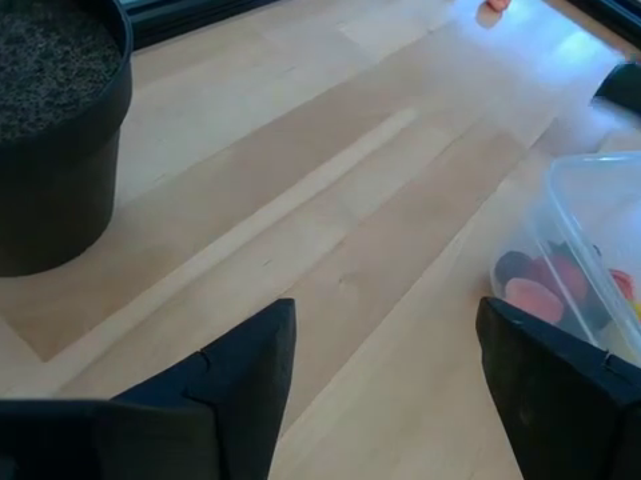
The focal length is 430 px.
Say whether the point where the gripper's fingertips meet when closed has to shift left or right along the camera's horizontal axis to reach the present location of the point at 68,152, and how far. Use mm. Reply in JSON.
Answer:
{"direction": "left", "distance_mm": 100}

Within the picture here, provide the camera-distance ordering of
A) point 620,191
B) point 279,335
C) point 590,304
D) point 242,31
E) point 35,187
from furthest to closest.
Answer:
point 242,31, point 620,191, point 590,304, point 35,187, point 279,335

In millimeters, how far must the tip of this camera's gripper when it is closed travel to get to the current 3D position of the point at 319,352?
121

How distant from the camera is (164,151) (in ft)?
0.88

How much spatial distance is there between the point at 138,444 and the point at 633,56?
2.184 feet

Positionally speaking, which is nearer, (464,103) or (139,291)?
(139,291)

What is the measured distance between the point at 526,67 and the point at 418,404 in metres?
0.38

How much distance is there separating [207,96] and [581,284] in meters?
0.25

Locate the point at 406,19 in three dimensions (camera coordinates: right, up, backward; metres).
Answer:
(0.085, 0.218, -0.423)

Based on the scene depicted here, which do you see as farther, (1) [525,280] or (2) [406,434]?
(1) [525,280]

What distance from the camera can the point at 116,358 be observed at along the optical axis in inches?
7.84

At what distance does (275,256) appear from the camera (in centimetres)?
24.7

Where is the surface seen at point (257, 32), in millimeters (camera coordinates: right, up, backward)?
(-51, 168, -352)

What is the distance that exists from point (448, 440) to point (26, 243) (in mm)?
213

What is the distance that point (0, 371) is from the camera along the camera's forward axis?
0.19 meters

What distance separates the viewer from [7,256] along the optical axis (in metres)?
0.19

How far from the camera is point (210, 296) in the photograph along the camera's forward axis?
22.5cm

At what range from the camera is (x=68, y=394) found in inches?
7.36

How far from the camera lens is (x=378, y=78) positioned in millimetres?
359

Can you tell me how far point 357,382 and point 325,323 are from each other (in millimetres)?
35

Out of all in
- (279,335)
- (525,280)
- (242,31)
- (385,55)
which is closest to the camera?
(279,335)

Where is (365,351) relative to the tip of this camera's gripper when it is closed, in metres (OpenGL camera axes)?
(0.009, -0.039, -0.120)

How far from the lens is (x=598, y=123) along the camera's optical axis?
41.3 cm

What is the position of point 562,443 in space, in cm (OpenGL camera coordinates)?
(4.0, -3.3, -6.8)

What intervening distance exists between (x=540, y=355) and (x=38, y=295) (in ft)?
0.71

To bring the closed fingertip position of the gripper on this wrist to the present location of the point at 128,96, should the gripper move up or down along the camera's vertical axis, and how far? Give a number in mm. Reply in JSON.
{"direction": "up", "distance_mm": 76}

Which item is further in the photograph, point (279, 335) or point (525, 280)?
point (525, 280)
